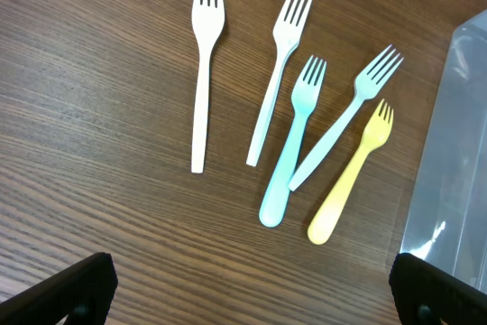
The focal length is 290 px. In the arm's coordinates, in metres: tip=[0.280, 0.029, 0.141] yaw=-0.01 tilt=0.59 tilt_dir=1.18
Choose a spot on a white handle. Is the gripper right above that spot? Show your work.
White handle: pixel (326, 143)
Spot straight below the gripper: (208, 217)
Gap right in the picture ≈ 0.105 m
Gap up in the picture ≈ 0.068 m
Picture right, in the arm's axes = (cos(yaw), sin(yaw)) = (cos(-0.01), sin(-0.01)) = (1.000, -0.010)
Picture up, in the arm's axes = (-sin(yaw), cos(yaw)) = (0.010, 1.000)
Move = gap right · picture right + gap up · picture up = 0.105 · (1.000, -0.010) + 0.068 · (0.010, 1.000) = (0.106, 0.067) m
New position = tip + move = (0.280, 0.029) + (0.106, 0.067) = (0.386, 0.096) m
Length of the move = √(0.106² + 0.067²) = 0.125 m
Lined up (within 0.02 m)? 0.125 ≥ 0.02, so no
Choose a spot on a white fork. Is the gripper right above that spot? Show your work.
White fork: pixel (207, 14)
Spot straight below the gripper: (208, 217)
Gap right in the picture ≈ -0.008 m
Gap up in the picture ≈ 0.171 m
Picture right, in the arm's axes = (cos(yaw), sin(yaw)) = (cos(-0.01), sin(-0.01)) = (1.000, -0.010)
Picture up, in the arm's axes = (-sin(yaw), cos(yaw)) = (0.010, 1.000)
Move = gap right · picture right + gap up · picture up = -0.008 · (1.000, -0.010) + 0.171 · (0.010, 1.000) = (-0.006, 0.171) m
New position = tip + move = (0.280, 0.029) + (-0.006, 0.171) = (0.274, 0.200) m
Length of the move = √((-0.006)² + 0.171²) = 0.171 m
Lined up (within 0.02 m)? 0.171 ≥ 0.02, so no
